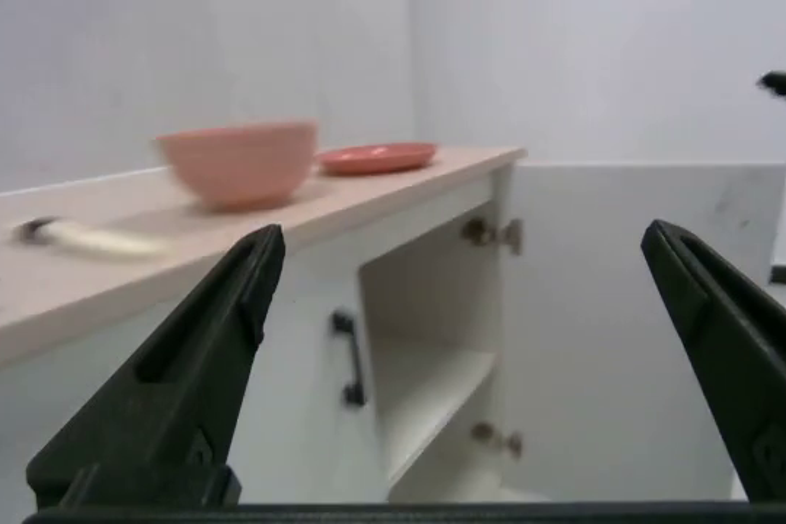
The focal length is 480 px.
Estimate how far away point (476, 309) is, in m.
0.878
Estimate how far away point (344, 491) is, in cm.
52.3
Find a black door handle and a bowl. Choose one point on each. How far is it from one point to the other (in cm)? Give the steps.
Black door handle: pixel (342, 320), depth ~ 48.3 cm
Bowl: pixel (242, 165), depth ~ 43.3 cm
Difference across the image ~ 16.8 cm
Depth difference = 48.3 - 43.3 = 5.0 cm
Total distance = sqrt(difference across the image**2 + depth difference**2) = sqrt(16.8**2 + 5.0**2) = 17.5 cm
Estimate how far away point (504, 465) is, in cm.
94.6
